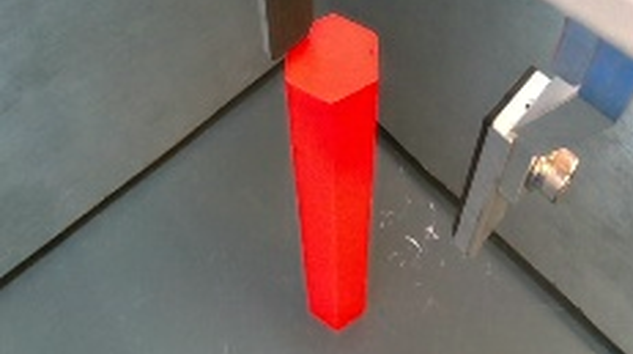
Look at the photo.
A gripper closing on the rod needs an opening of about 3.6cm.
